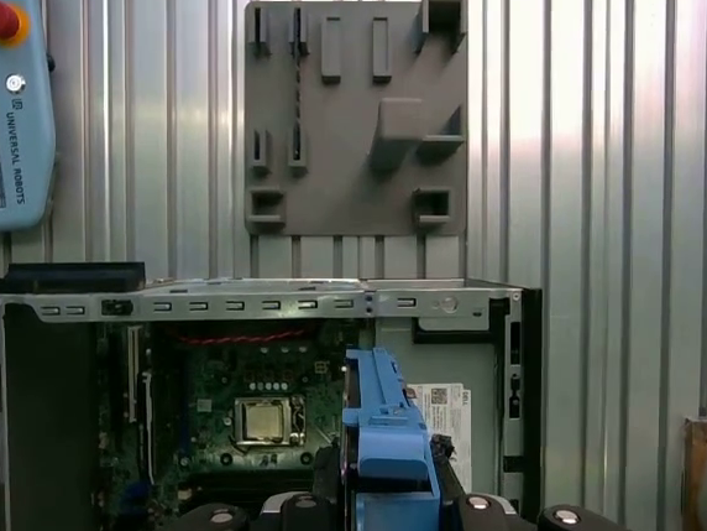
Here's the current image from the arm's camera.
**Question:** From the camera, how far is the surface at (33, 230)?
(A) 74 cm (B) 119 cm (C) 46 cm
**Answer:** C

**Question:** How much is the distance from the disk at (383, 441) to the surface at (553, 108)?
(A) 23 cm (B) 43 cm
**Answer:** B

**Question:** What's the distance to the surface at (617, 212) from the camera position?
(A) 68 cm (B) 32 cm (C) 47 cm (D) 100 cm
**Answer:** C

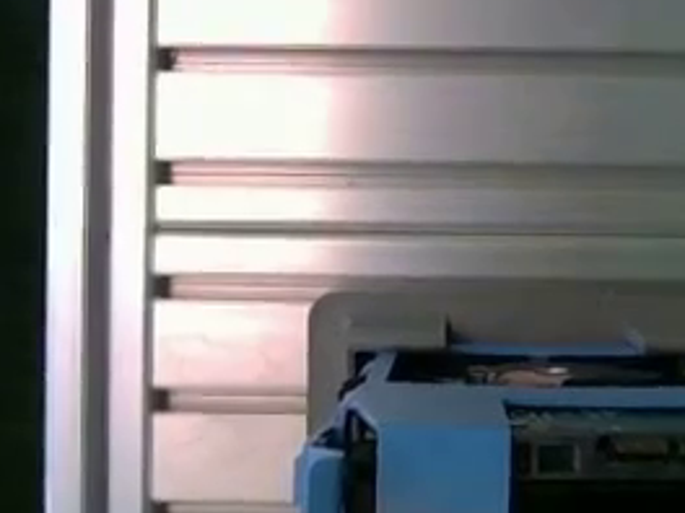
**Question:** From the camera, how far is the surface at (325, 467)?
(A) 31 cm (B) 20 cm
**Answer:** B

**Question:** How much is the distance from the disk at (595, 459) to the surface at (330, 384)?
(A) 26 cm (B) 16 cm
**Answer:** B

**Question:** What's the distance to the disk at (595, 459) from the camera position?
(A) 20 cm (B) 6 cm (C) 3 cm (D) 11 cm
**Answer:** A

